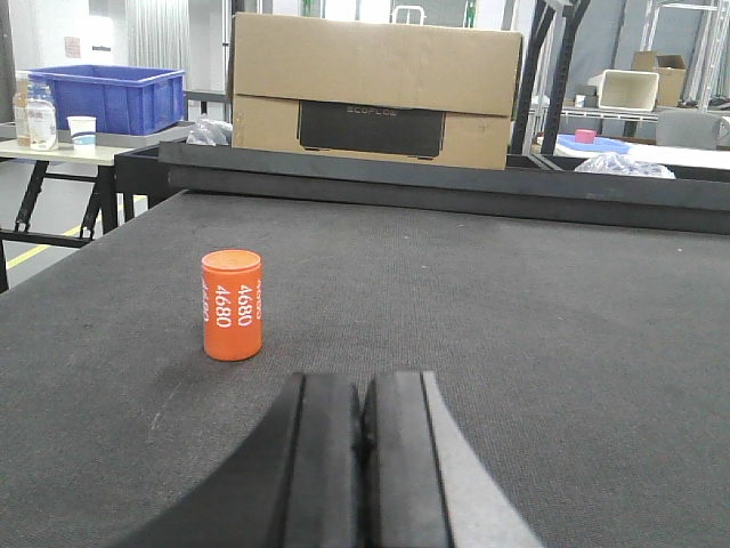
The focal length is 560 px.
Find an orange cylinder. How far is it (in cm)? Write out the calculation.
Position in the image: (230, 304)
Opposite edges: (231, 249), (233, 361)
Apparent size = √((233 − 231)² + (361 − 249)²) = 112 px
Physical size ≈ 8.5 cm
Distance from the camera = focal length × physical size ÷ apparent size = 560 × 8.5 ÷ 112 = 42.5 cm
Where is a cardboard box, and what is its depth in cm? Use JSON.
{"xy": [376, 86], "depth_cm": 89.1}
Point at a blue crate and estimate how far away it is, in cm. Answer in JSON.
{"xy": [108, 96], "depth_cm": 142.2}
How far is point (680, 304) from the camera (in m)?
0.620
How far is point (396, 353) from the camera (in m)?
0.466
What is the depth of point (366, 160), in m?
0.893
